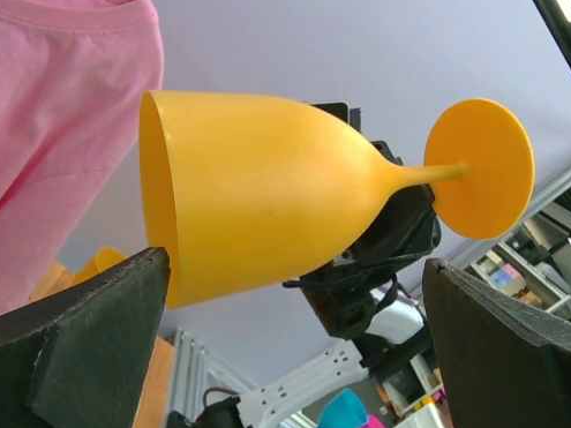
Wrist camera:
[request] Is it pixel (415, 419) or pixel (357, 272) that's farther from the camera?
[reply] pixel (415, 419)
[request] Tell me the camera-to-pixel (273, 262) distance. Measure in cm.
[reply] 16.9
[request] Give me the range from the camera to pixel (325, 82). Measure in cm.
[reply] 78.6
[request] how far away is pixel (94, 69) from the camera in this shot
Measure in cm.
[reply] 36.1
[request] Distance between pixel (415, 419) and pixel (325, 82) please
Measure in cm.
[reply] 358.7
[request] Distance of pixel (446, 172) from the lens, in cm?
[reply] 23.9
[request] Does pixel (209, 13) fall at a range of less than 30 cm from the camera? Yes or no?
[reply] no
